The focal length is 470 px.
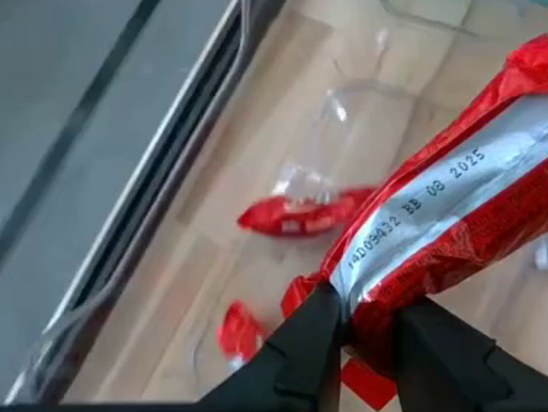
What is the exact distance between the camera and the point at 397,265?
0.299ft

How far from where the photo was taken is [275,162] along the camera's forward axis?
0.317 m

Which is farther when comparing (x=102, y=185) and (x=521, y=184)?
(x=102, y=185)

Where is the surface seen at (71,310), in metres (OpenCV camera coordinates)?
(-0.134, 0.070, 0.327)

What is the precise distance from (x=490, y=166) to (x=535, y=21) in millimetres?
247

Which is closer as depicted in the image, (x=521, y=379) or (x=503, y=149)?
(x=521, y=379)

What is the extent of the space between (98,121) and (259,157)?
1.374m

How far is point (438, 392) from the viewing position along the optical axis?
6.9cm

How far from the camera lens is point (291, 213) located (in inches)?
10.74

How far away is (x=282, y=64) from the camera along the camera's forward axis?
13.23 inches

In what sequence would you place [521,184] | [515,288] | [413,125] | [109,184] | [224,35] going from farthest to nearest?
[109,184]
[224,35]
[413,125]
[515,288]
[521,184]

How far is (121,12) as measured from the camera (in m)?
1.656

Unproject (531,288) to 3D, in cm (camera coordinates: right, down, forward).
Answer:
(13.8, 4.4, 23.8)

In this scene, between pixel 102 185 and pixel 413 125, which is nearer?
pixel 413 125

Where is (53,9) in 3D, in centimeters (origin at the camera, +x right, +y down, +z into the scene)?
(-78.1, -69.9, 178.5)

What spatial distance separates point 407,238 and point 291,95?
249 mm

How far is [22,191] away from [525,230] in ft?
5.734

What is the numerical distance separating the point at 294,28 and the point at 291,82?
0.043 meters

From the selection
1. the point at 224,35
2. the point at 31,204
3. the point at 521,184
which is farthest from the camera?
the point at 31,204

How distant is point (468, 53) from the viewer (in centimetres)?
28.7

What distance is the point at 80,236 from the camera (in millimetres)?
1466

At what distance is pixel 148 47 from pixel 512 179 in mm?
1624

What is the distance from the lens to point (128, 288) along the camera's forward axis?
1.093 ft
